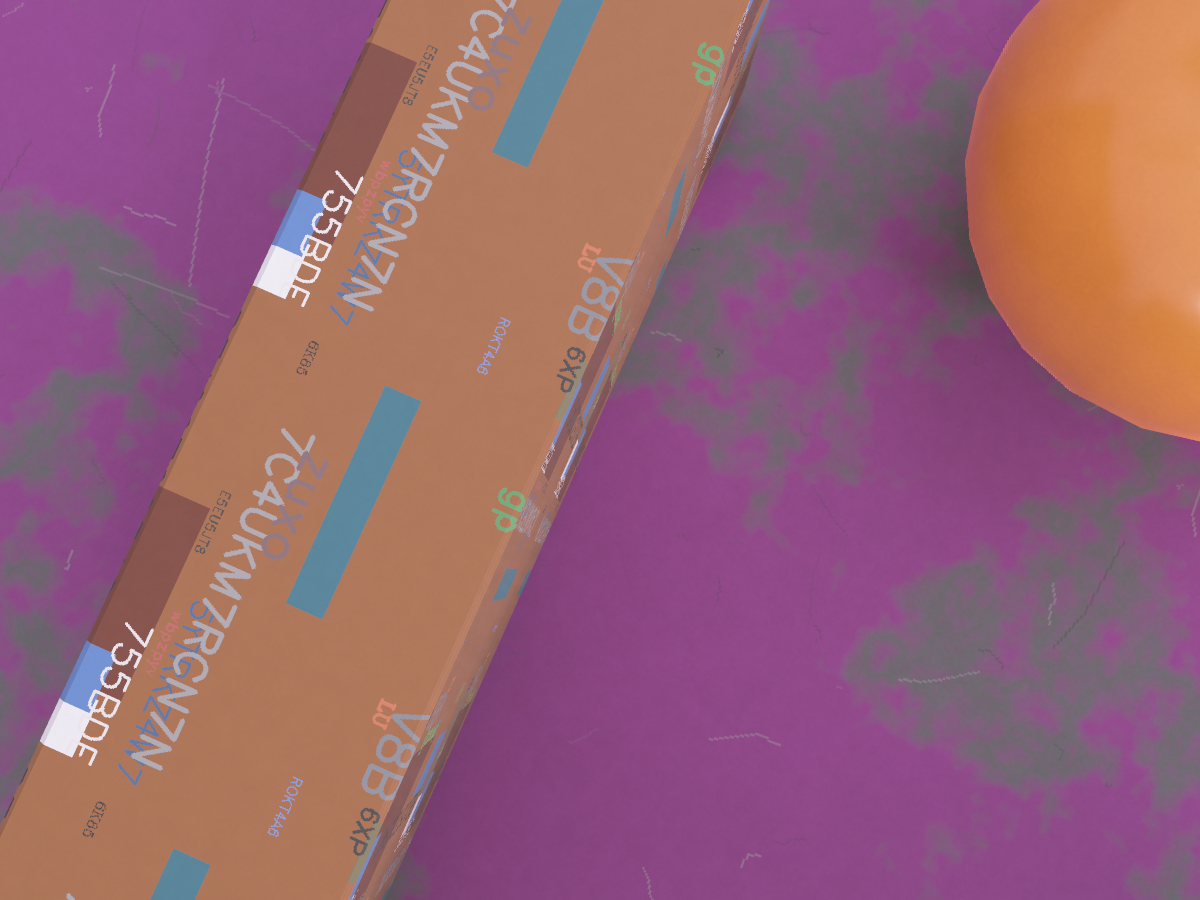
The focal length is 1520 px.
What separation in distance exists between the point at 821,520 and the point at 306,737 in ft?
0.383

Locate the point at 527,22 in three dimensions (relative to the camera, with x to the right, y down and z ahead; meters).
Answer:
(-0.008, -0.050, 0.177)

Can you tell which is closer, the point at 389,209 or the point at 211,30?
the point at 389,209

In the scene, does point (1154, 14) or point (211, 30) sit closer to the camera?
point (1154, 14)

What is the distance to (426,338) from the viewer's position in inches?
6.86

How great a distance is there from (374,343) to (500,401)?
16mm

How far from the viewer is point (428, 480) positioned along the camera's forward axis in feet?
0.567

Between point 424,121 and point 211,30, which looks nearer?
point 424,121

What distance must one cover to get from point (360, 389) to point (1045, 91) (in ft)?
0.345

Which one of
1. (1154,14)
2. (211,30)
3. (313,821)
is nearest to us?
(313,821)

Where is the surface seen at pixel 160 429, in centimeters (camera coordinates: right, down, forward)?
(-7.6, -0.4, 26.2)

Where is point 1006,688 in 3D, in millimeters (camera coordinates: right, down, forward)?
(69, 40, 259)

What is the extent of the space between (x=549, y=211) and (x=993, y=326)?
115 mm

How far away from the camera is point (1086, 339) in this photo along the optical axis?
0.215 metres

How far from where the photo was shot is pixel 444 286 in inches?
6.88

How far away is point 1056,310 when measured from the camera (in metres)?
0.216

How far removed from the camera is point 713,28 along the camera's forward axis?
17.7 cm

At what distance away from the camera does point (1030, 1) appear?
269 millimetres

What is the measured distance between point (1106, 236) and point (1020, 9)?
82 millimetres

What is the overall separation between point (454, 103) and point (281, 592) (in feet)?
0.195

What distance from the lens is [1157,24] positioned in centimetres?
20.0

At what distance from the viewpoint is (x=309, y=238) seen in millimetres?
175

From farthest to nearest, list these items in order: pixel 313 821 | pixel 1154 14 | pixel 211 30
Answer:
pixel 211 30 > pixel 1154 14 > pixel 313 821
